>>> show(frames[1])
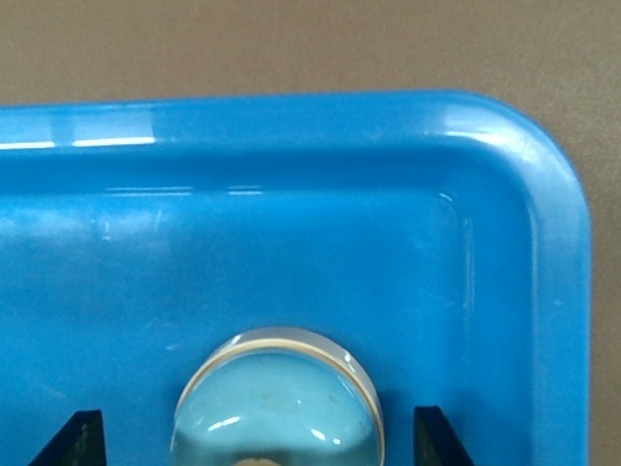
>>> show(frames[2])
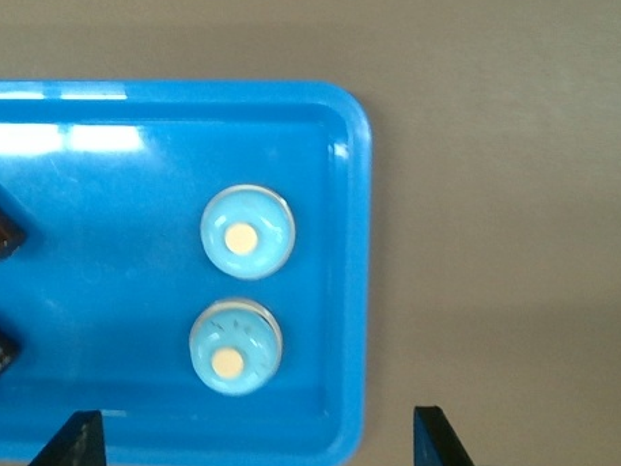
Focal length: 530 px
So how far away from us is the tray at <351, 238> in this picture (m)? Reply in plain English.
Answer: It's roughly 0.340 m from the lens.
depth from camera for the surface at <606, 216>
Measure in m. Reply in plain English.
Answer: Somewhere near 0.364 m.
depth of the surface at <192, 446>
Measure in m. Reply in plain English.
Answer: It's about 0.367 m away.
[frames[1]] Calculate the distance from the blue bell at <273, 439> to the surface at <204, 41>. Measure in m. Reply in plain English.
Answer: They're about 0.120 m apart.
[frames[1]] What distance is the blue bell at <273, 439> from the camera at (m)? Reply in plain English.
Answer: 0.131 m.
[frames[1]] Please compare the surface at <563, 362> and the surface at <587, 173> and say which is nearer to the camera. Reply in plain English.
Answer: It's the surface at <563, 362>.
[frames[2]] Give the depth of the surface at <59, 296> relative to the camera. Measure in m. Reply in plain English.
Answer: I'd say 0.380 m.
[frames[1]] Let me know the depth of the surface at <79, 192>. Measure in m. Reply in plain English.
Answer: Its depth is about 0.168 m.
